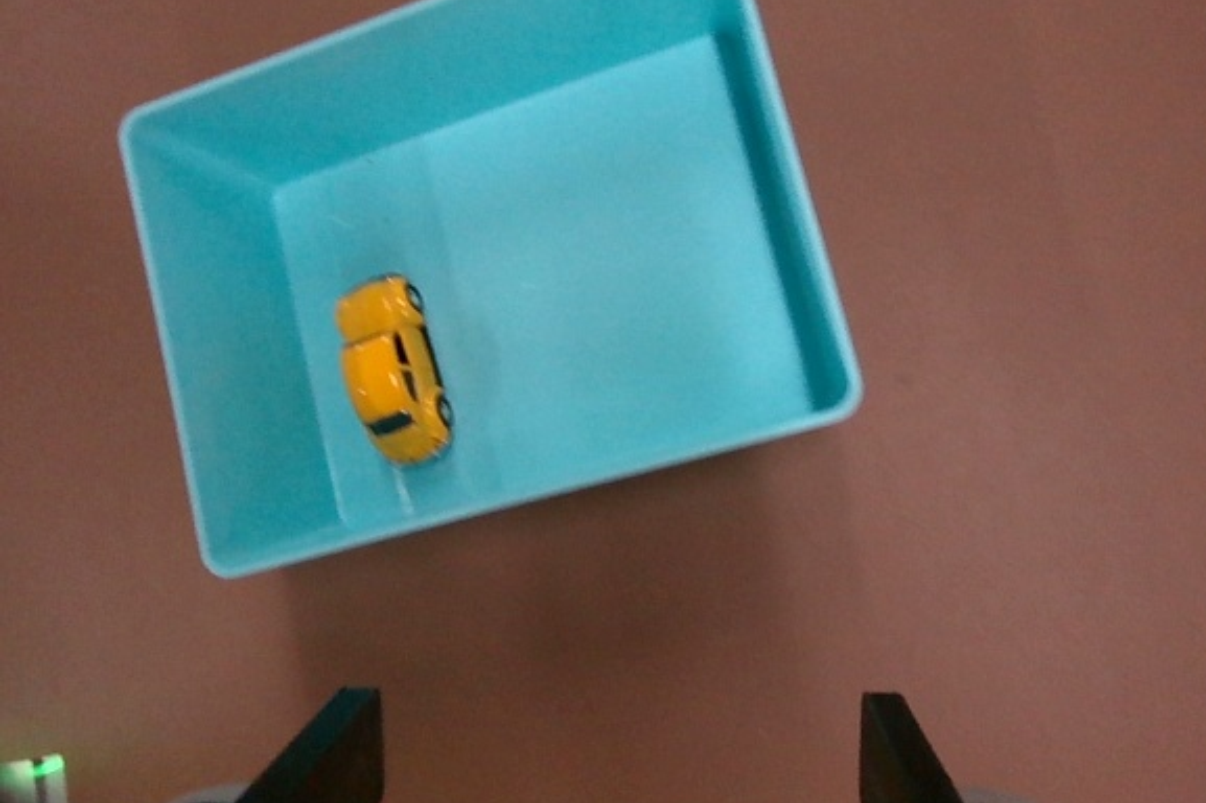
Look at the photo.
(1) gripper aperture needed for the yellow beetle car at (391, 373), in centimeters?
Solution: Looks like 4.9 cm.
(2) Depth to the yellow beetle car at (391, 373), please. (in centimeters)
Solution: 43.2 cm.
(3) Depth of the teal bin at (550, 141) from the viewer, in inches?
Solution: Around 18.1 in.
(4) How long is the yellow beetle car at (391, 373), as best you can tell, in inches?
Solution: Roughly 4.0 in at its longest.
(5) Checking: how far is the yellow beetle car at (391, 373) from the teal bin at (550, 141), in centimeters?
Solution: Straight line: 15.8 cm.
